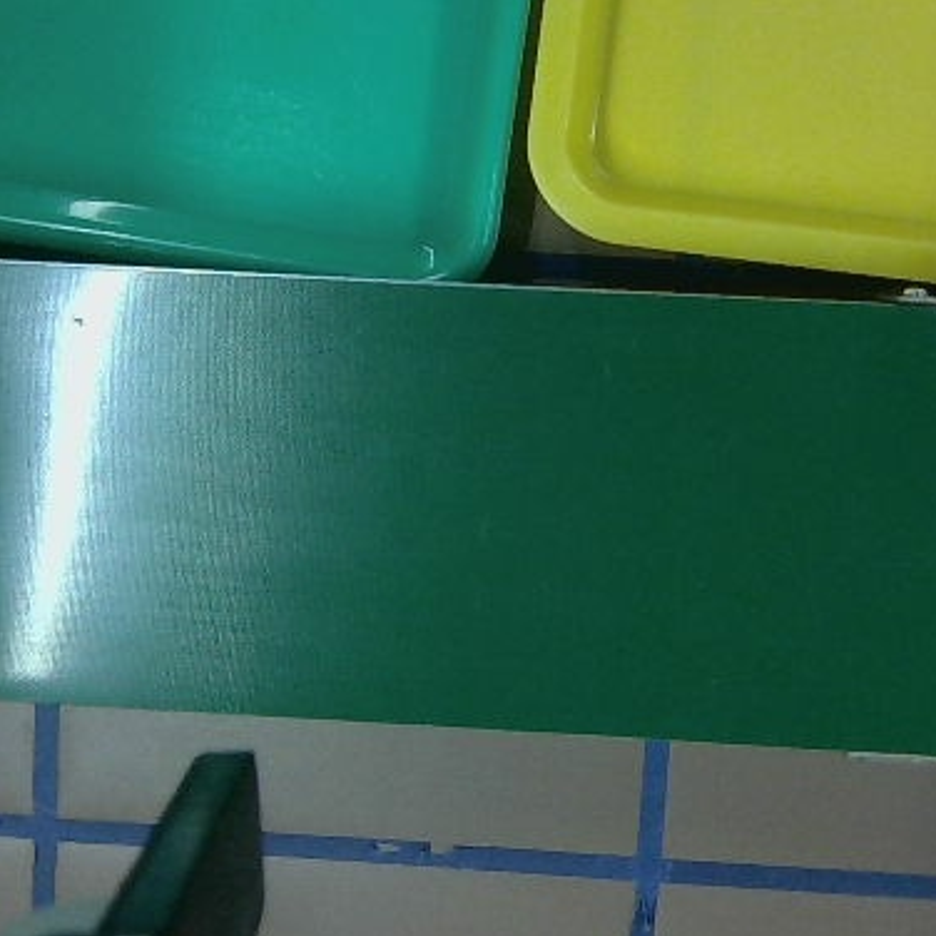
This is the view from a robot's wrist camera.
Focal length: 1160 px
Prompt: If one sentence says the shallow green plastic tray at (182, 11) is not left of centre and another says the shallow green plastic tray at (182, 11) is not right of centre, which sentence is correct, the first or the second?
Response: the second

Prompt: If you read the photo like a line of English text, does the shallow green plastic tray at (182, 11) come before or after the middle?
Response: before

